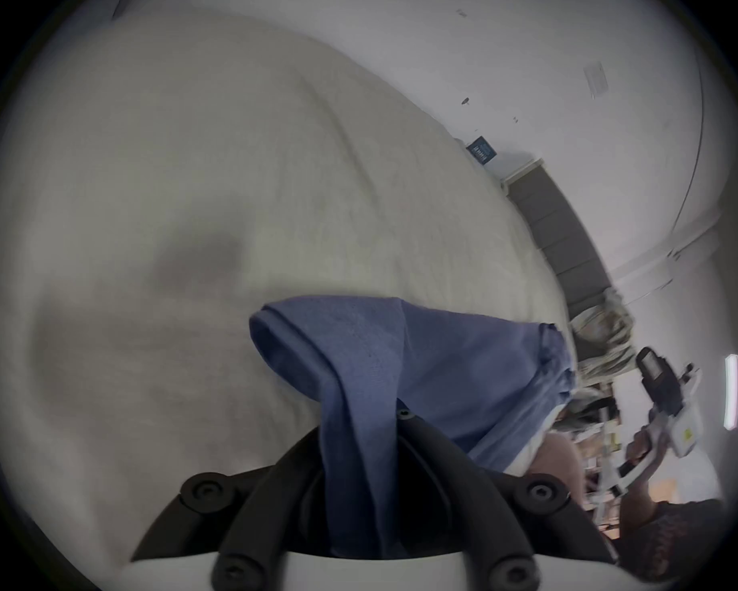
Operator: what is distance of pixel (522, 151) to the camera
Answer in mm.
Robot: around 951mm
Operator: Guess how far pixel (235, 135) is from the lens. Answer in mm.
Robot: around 122mm
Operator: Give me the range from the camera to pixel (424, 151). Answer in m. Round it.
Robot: around 0.36m
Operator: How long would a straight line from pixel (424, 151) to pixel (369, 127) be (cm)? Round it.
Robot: around 15cm
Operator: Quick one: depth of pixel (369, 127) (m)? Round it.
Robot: around 0.26m
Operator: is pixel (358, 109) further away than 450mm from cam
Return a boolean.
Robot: false
